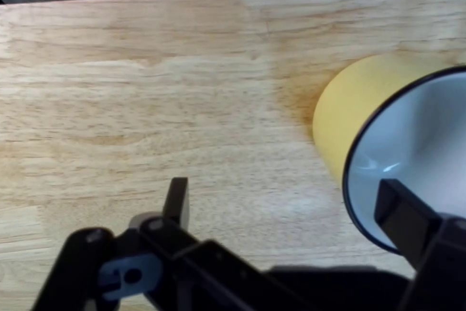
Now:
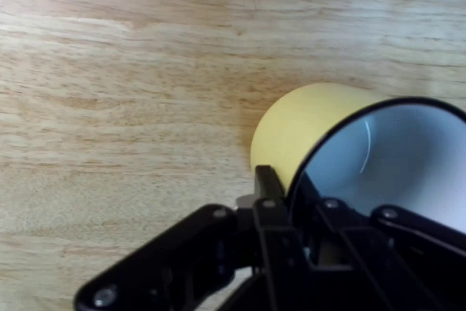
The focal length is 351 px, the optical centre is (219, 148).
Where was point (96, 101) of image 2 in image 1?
[123, 136]
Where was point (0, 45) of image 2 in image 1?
[23, 96]
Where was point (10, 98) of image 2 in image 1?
[42, 143]
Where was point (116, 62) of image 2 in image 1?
[137, 99]
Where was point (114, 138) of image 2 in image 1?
[145, 167]
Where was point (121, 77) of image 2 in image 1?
[144, 112]
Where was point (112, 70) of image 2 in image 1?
[134, 107]
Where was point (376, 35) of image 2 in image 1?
[391, 43]
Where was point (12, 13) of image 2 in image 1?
[29, 64]
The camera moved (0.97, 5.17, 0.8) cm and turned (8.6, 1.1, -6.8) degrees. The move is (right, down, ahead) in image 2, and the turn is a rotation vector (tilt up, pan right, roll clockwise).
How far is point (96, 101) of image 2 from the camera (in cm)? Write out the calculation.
In image 1: (123, 136)
Lens distortion: small
With the camera's turn undone = (123, 136) rotated by (-8.6, -1.1, 6.8) degrees = (114, 177)
Disparity in y = 177 − 101 = 76 px
Pixels from centre = 177 − 148 = 29 px
Depth = (focal length × move down − pixels from centre × move ahead) / disparity = (351 × 5.17 − 29 × 0.8) / 76 = (1814.67 − 23.2) / 76 = 1791.47 / 76 = 23.6 cm
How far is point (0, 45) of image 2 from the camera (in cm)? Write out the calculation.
In image 1: (23, 96)
Lens distortion: small
With the camera's turn undone = (23, 96) rotated by (-8.6, -1.1, 6.8) degrees = (22, 126)
Disparity in y = 126 − 45 = 81 px
Pixels from centre = 126 − 148 = -22 px
Depth = (focal length × move down − pixels from centre × move ahead) / disparity = (351 × 5.17 − (-22) × 0.8) / 81 = (1814.67 − (-17.6)) / 81 = 1832.27 / 81 = 22.6 cm
